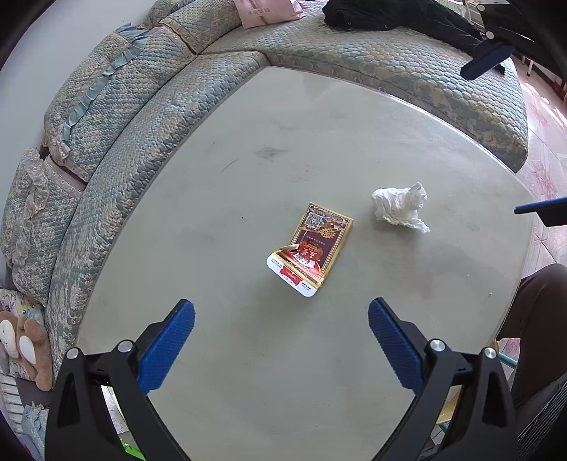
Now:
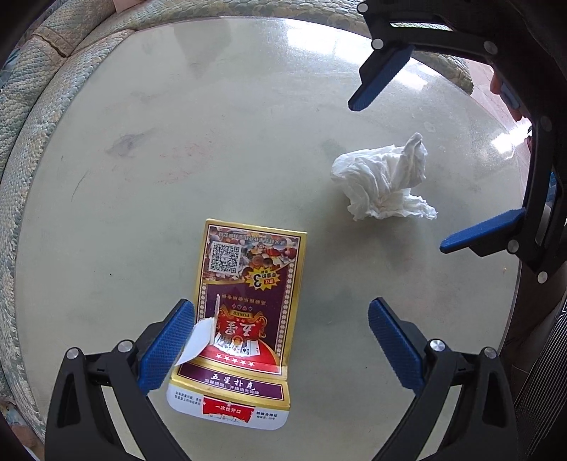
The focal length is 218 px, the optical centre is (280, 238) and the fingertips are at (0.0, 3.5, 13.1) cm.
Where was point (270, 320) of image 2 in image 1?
[324, 253]
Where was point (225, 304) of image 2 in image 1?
[306, 240]
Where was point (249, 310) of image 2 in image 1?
[316, 245]
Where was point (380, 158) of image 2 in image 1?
[397, 193]
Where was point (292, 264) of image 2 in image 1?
[342, 230]
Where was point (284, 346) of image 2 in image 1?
[326, 268]
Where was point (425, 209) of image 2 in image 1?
[422, 226]
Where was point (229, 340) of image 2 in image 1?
[302, 257]
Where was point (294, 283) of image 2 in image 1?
[340, 239]
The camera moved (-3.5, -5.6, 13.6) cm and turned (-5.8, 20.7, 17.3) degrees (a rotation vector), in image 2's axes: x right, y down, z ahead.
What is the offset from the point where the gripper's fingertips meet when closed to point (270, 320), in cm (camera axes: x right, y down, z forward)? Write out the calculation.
Same point in image 1: (324, 253)
Lens distortion: small
Without the rotation = (324, 253) rotated by (5.8, -20.7, -17.3) degrees = (245, 229)
Disparity in y = 229 − 320 = -91 px
Pixels from centre = 229 − 238 = -9 px
Depth = (focal length × move down − pixels from centre × move ahead) / disparity = (218 × (-5.6) − (-9) × 13.6) / (-91) = (-1220.8 − (-122.4)) / (-91) = -1098.4 / (-91) = 12.1 cm
Right of the camera ≈ -0.6 cm
Down from the camera ≈ 4.7 cm
From the fingertips = (right, down, depth) − fingertips = (-0.6, 4.7, 12.1) − (0.0, 3.5, 13.1) = (-0.6, 1.2, -1.0) cm
If I closed now, would that point be between the fingertips? yes
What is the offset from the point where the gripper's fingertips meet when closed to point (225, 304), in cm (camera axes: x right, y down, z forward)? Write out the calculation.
Same point in image 1: (306, 240)
Lens distortion: small
Without the rotation = (306, 240) rotated by (5.8, -20.7, -17.3) degrees = (223, 222)
Disparity in y = 222 − 304 = -82 px
Pixels from centre = 222 − 238 = -16 px
Depth = (focal length × move down − pixels from centre × move ahead) / disparity = (218 × (-5.6) − (-16) × 13.6) / (-82) = (-1220.8 − (-217.6)) / (-82) = -1003.2 / (-82) = 12.2 cm
Right of the camera ≈ -3.2 cm
Down from the camera ≈ 3.9 cm
From the fingertips = (right, down, depth) − fingertips = (-3.2, 3.9, 12.2) − (0.0, 3.5, 13.1) = (-3.2, 0.4, -0.9) cm
If I closed now, would that point be between the fingertips? maybe
